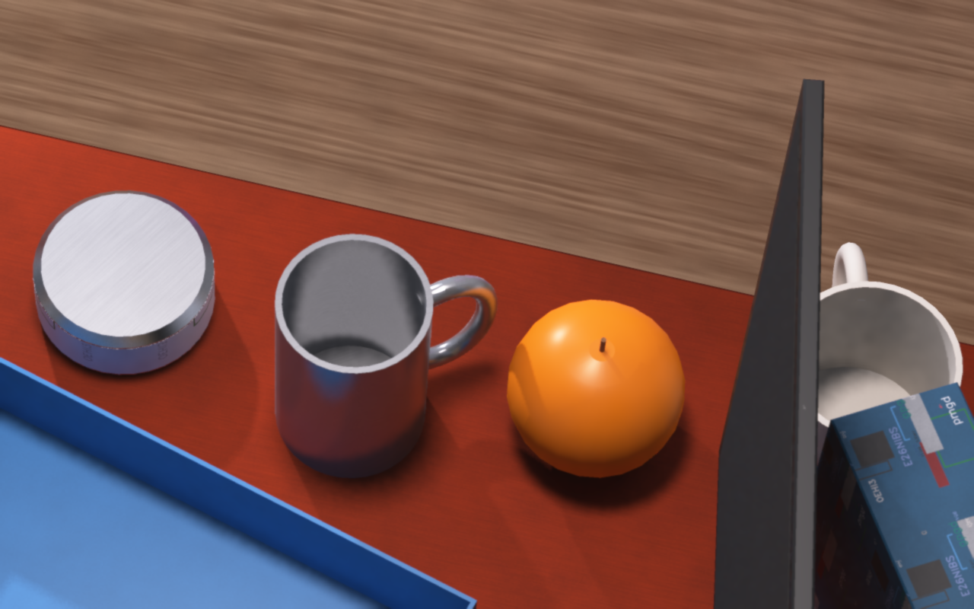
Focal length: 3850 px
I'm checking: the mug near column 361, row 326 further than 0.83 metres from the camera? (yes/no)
yes
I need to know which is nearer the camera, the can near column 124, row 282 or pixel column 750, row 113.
can near column 124, row 282
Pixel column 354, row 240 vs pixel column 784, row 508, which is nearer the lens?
pixel column 784, row 508
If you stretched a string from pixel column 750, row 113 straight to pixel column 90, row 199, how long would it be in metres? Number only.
1.02
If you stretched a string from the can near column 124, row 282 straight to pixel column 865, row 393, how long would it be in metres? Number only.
0.35
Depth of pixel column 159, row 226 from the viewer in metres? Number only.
1.82
